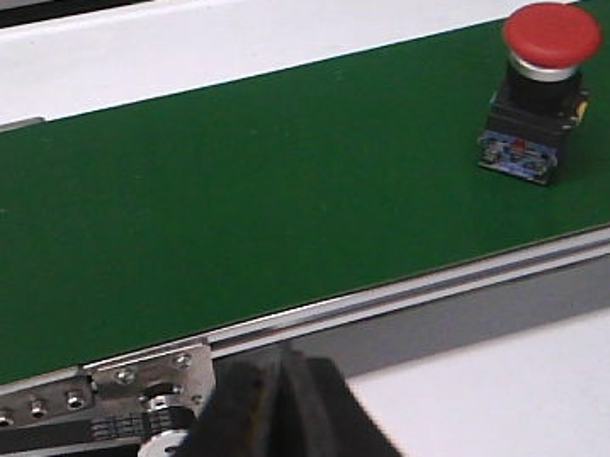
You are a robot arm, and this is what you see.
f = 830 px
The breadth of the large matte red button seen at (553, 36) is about 3.7 centimetres.
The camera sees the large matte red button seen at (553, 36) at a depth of 33.1 centimetres.
